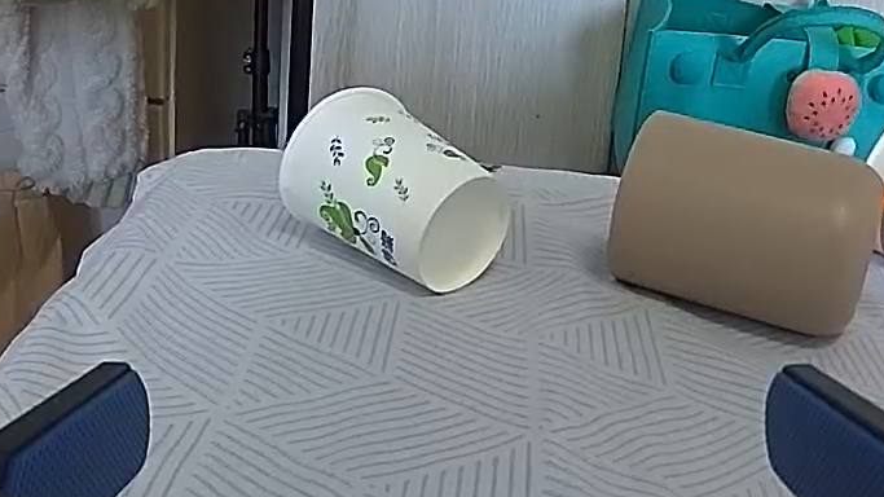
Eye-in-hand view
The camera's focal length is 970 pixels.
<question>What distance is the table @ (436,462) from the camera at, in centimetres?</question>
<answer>About 28.3 centimetres from the camera.</answer>
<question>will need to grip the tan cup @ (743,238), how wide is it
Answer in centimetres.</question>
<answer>That'd be about 7.5 centimetres.</answer>
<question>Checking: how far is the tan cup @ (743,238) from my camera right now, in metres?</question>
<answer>About 0.371 metres from the camera.</answer>
